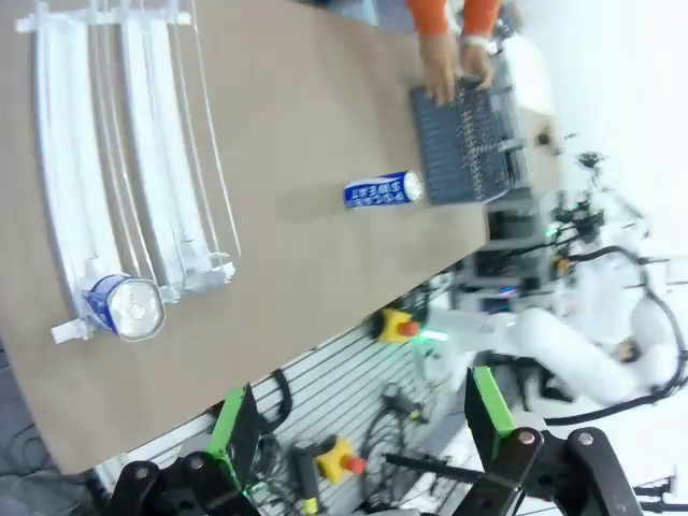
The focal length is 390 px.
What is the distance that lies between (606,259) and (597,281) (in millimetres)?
1840

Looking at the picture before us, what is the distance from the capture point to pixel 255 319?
53.4 cm

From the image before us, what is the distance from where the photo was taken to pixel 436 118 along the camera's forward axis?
32.57 inches

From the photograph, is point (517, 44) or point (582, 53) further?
point (582, 53)

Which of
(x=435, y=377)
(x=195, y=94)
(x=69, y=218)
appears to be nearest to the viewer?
(x=69, y=218)

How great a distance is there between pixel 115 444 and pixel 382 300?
1.773 ft

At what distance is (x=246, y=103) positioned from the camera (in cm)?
51.4

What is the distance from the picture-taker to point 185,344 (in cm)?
45.1

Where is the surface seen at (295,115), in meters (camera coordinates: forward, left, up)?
(0.586, 0.092, 0.262)

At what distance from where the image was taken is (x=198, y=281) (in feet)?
1.42

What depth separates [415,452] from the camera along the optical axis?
1083 millimetres

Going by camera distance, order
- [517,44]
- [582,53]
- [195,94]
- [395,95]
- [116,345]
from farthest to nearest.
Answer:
[582,53] → [517,44] → [395,95] → [195,94] → [116,345]

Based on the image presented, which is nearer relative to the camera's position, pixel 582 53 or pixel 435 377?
pixel 435 377

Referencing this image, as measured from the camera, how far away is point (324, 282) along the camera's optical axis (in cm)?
64.0

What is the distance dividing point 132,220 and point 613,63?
15.353 feet

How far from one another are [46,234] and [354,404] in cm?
76.0

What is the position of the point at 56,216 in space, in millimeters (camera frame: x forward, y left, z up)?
(323, 312, 65)

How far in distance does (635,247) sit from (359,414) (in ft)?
2.94

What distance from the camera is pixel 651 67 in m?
2.77

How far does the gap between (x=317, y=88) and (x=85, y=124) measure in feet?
1.32

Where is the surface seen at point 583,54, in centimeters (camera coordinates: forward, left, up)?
(327.3, -257.0, 248.9)

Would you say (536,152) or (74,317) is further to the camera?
(536,152)

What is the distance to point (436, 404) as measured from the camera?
1210 millimetres
